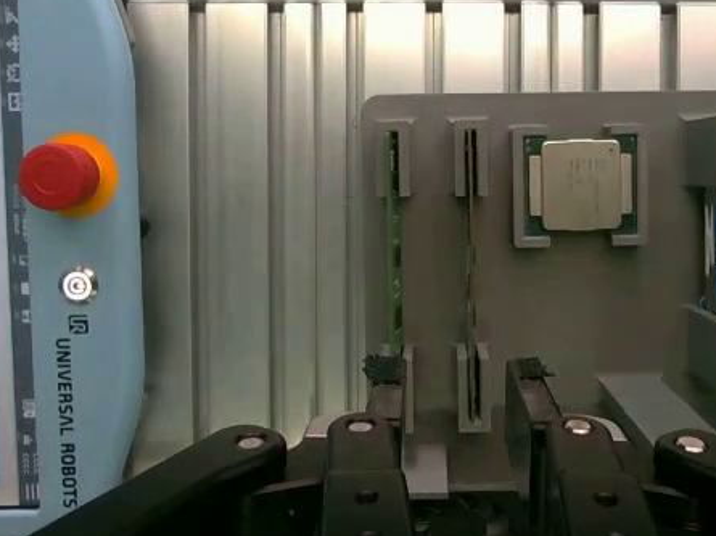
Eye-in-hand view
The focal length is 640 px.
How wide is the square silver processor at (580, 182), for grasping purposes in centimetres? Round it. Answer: 4
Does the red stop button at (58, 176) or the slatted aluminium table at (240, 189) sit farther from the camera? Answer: slatted aluminium table
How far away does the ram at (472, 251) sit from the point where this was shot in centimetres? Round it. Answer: 31
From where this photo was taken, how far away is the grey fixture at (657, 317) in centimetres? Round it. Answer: 32
